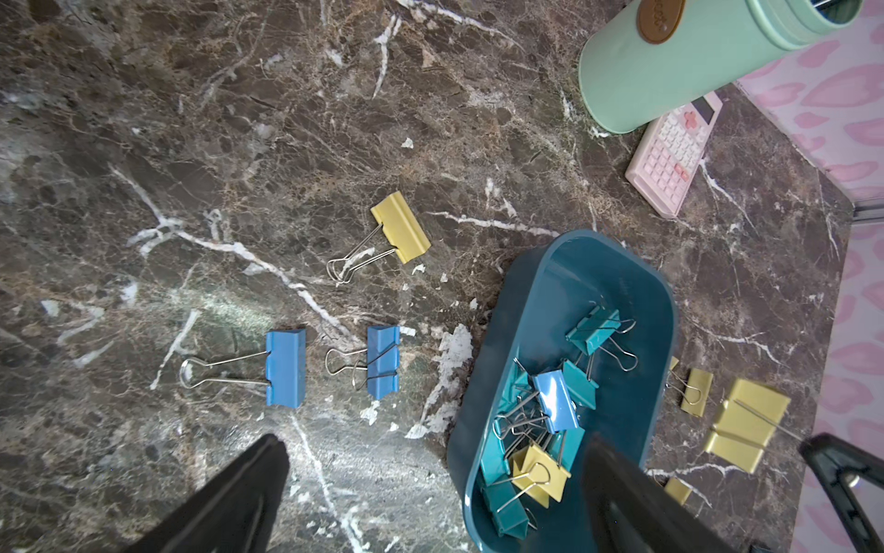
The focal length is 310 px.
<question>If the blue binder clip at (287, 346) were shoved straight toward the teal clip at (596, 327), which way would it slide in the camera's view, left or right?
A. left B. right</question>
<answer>B</answer>
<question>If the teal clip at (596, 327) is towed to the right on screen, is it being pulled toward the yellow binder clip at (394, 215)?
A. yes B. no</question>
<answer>B</answer>
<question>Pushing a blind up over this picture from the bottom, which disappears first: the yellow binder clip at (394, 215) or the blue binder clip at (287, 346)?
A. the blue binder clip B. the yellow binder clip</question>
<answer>A</answer>
